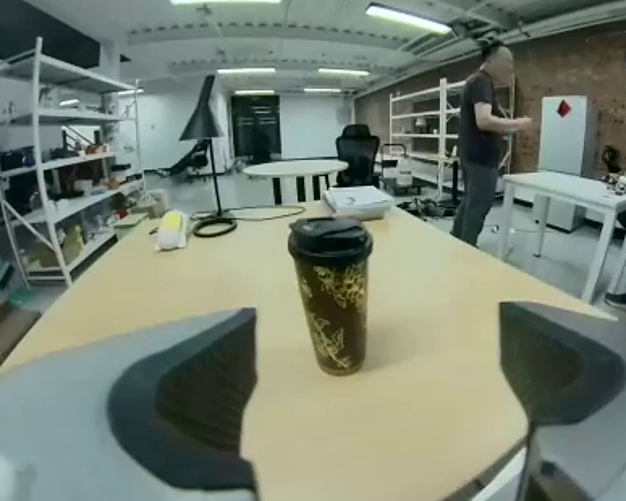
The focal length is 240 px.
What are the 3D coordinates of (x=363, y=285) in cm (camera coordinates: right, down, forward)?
(5.3, 3.9, 26.4)

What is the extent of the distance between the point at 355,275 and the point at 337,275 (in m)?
0.020

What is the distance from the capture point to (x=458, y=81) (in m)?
3.008

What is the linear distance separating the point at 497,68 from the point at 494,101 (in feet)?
0.763

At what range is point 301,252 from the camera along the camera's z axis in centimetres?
24.4

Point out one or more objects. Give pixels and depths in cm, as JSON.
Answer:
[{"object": "bottle", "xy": [332, 301], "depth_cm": 26.1}]

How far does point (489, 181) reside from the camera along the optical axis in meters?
1.292

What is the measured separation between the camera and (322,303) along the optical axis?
26.5 cm

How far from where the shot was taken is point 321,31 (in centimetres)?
286.5

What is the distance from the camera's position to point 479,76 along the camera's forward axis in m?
0.990

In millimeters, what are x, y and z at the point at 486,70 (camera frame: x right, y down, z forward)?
(1064, -1122, 1003)

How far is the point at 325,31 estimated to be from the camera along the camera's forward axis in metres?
2.871

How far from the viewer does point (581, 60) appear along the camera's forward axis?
3.635ft
